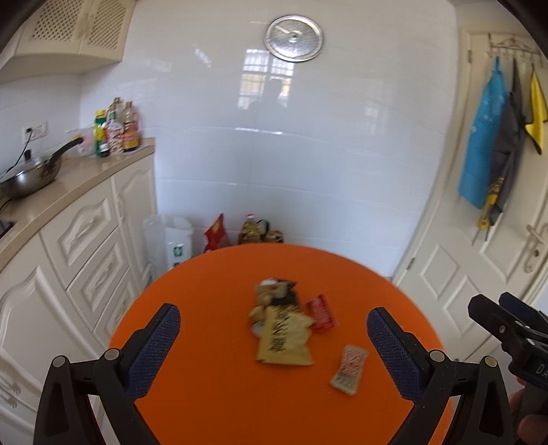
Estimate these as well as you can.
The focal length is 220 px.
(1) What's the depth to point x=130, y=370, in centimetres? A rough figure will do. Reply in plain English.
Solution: The depth is 5cm.
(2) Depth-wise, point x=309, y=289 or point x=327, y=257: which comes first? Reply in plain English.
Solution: The nearer one is point x=309, y=289.
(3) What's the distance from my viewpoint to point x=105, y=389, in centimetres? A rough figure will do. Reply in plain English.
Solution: Maybe 4cm.
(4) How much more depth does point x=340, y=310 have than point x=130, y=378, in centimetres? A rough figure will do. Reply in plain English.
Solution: That's about 35cm.
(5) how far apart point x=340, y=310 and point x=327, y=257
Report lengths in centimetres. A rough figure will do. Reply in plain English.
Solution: They're about 18cm apart.
